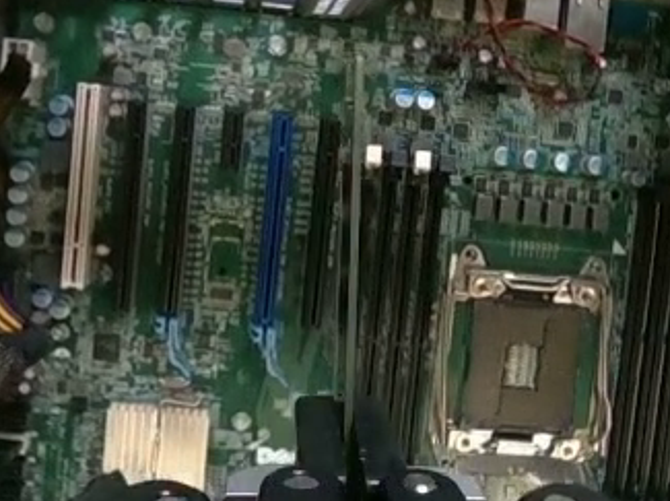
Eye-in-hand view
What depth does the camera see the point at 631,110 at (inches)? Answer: 14.4
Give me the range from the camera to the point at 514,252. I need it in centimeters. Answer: 36.6
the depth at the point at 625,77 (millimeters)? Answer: 363
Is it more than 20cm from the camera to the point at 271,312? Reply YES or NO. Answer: YES
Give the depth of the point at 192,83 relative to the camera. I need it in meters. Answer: 0.342
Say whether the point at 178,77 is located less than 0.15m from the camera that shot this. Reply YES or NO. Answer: NO
